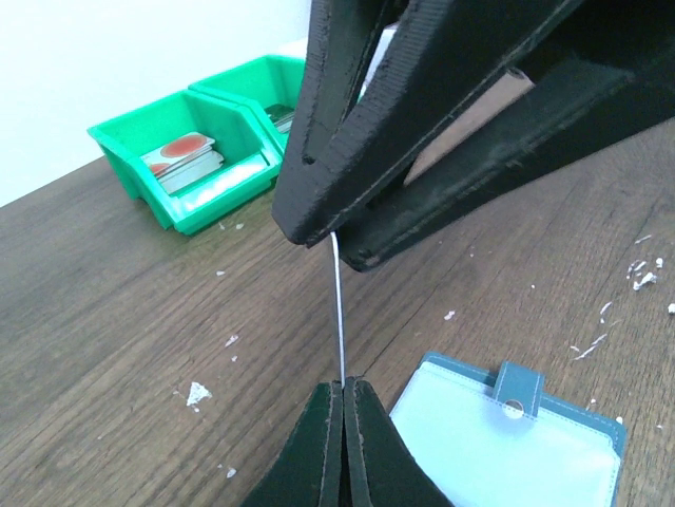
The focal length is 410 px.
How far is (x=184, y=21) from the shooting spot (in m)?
0.609

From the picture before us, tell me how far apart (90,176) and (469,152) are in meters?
0.580

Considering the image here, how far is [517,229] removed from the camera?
1.058 feet

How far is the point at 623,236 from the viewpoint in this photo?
0.299 meters

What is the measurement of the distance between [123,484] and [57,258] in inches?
10.60

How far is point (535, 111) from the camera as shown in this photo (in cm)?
7.1

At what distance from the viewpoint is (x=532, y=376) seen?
20.9 centimetres

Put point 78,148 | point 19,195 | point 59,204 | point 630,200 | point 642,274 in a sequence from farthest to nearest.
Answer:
point 78,148
point 19,195
point 59,204
point 630,200
point 642,274

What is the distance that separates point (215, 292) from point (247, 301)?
31 mm

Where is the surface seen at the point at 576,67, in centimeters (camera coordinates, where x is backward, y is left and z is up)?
(-6.9, -3.9, 3.2)

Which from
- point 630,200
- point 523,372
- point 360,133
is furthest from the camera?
point 630,200

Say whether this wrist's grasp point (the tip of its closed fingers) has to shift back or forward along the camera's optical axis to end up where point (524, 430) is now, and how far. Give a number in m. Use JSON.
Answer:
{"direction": "forward", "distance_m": 0.094}

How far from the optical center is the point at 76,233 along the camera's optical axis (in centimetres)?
42.8

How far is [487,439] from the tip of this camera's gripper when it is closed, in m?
0.127

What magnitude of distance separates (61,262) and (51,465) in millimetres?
219

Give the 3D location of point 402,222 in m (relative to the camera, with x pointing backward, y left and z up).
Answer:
(-0.085, -0.012, 0.007)

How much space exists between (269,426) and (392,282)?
12.9 centimetres

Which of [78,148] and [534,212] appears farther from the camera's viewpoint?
[78,148]

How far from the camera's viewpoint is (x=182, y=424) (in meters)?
0.242

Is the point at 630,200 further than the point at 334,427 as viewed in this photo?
Yes

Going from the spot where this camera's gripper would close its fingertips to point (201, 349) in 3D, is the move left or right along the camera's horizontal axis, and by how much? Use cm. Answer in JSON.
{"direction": "left", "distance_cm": 9.7}

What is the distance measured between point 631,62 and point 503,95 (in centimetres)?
2.0

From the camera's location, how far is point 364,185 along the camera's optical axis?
7.4cm

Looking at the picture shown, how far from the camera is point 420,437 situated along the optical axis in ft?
0.652

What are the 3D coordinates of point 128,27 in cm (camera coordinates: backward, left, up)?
(-55.5, 29.0, 31.1)

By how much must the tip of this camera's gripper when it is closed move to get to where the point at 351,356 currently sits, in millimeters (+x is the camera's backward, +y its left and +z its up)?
(-164, -6, -27)

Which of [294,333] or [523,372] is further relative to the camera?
[294,333]
